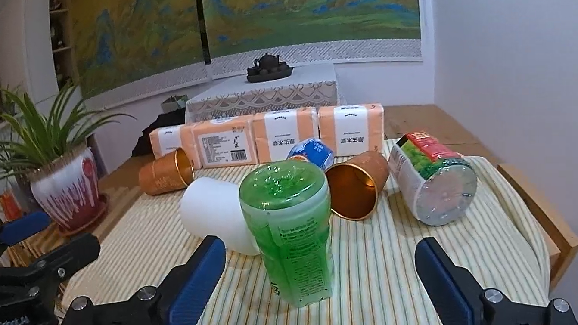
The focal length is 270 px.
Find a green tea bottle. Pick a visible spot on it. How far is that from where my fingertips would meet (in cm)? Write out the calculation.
Where the fingertips would meet: at (321, 238), depth ≈ 12.9 cm
Green tea bottle: at (285, 196), depth ≈ 17.1 cm
Ahead = object depth − fingertip depth = 17.1 − 12.9 = 4.2 cm
Right of the fingertips ≈ -2.3 cm
Down from the fingertips ≈ -1.6 cm
Total distance = √(ahead² + right² + down²) = √(4.2² + (-2.3)² + (-1.6)²) = 5.0 cm
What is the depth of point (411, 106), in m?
1.774
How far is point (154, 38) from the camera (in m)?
1.543
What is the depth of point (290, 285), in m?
0.197
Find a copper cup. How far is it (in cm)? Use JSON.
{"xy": [170, 173], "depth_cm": 38.0}
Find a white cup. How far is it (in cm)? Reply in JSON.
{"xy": [209, 206], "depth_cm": 26.1}
